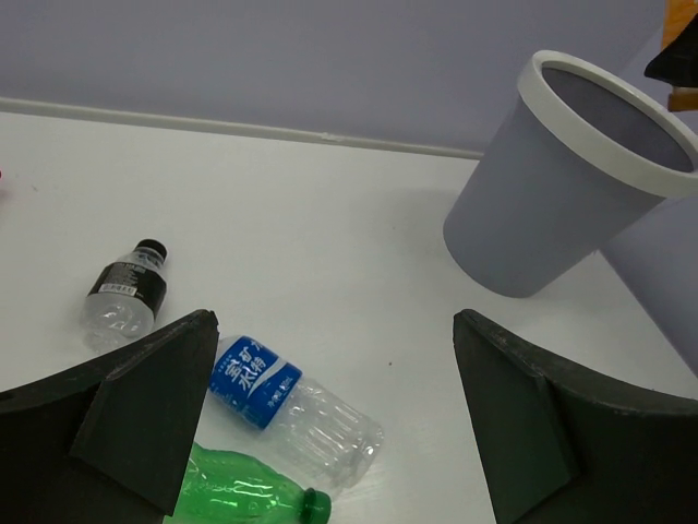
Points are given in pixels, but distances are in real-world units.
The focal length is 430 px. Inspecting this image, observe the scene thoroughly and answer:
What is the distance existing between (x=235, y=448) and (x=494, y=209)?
425 mm

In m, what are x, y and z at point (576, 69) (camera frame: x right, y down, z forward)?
(0.308, -0.273, 0.580)

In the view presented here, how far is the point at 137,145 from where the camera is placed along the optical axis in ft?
1.885

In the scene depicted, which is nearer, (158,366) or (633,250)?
(158,366)

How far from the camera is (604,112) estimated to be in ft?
2.001

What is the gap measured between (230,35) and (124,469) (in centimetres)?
62.2

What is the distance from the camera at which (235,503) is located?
0.317m

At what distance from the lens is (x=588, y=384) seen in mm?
79

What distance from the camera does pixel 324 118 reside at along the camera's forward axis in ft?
2.413

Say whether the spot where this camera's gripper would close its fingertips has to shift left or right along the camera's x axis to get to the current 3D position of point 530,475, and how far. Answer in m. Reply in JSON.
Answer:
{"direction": "right", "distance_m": 0.043}

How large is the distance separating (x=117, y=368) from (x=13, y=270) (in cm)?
43.1

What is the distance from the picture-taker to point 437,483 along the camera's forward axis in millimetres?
433

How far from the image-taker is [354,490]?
40.0 cm

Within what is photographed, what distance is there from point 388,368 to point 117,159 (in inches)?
17.03

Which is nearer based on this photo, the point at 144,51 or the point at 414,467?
the point at 414,467

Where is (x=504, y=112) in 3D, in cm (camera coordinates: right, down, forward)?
(30.5, -31.0, 84.9)

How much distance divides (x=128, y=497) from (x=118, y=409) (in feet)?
0.067

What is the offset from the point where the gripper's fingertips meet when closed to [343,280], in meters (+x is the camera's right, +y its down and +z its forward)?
(-0.006, -0.001, 0.404)

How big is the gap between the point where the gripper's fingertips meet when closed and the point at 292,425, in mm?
305

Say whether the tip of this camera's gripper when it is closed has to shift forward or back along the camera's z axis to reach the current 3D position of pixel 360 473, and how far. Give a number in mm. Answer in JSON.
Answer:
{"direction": "forward", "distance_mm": 262}

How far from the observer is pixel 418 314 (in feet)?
1.846

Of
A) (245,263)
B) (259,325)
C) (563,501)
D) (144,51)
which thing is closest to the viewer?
(563,501)

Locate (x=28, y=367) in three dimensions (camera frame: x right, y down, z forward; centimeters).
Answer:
(-28.2, 8.6, 36.9)

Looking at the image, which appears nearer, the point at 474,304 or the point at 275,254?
the point at 275,254

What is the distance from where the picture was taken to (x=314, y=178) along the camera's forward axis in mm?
660

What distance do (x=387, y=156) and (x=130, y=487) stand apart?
729mm

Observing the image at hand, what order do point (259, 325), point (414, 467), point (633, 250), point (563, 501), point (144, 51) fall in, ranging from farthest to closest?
point (633, 250) > point (144, 51) > point (259, 325) > point (414, 467) > point (563, 501)
